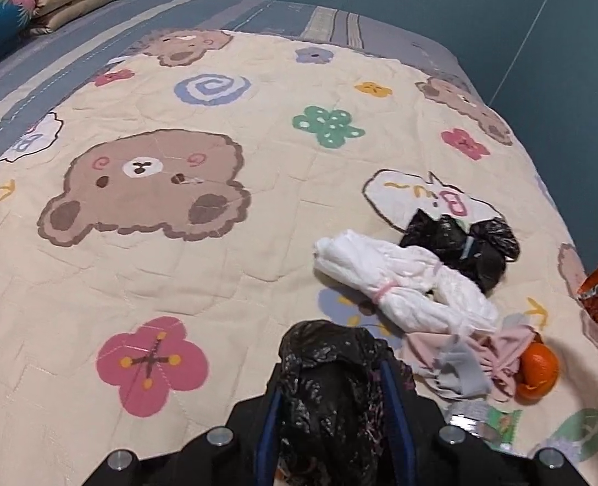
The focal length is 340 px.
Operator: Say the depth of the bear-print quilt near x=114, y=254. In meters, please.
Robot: 0.269
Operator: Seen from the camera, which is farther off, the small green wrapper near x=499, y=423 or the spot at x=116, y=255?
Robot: spot at x=116, y=255
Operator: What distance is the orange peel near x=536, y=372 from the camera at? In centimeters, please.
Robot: 21.5
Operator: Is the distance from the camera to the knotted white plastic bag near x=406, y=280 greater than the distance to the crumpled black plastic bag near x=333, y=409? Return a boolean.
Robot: True
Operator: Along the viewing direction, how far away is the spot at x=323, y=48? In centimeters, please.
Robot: 61.7
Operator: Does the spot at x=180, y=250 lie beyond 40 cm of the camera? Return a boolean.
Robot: False
